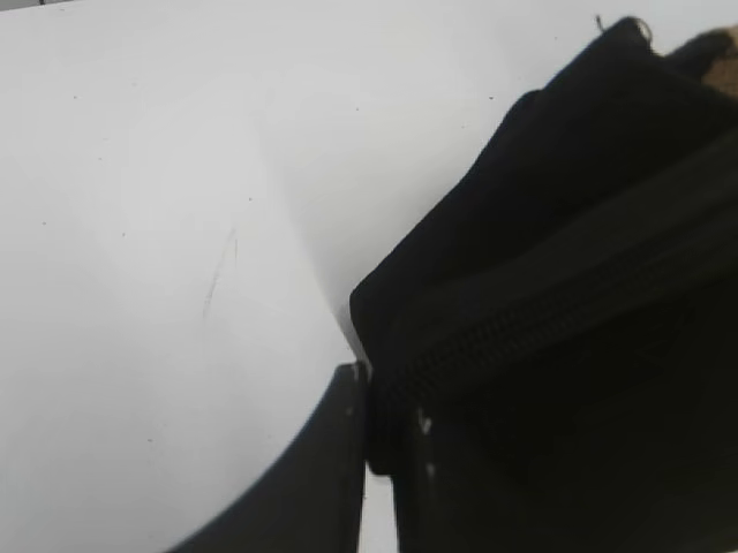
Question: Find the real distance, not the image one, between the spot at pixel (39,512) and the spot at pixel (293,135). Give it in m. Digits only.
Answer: 0.203

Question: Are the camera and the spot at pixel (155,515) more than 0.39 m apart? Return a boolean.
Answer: False

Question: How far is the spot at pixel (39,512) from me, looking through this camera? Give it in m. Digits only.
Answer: 0.199

